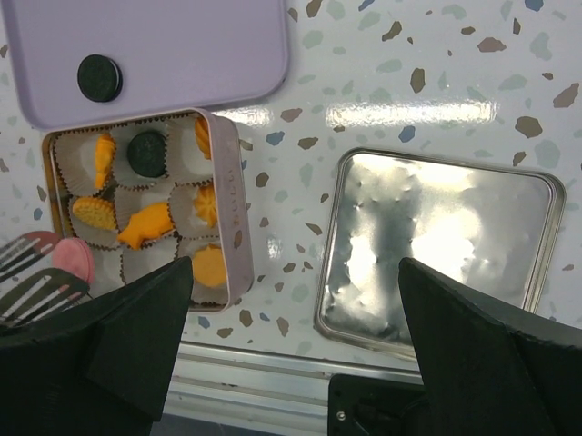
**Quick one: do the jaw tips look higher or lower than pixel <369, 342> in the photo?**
higher

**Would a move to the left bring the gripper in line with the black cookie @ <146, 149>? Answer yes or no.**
yes

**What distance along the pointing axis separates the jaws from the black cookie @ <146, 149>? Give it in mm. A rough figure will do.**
about 200 millimeters

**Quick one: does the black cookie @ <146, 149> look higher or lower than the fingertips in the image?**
higher

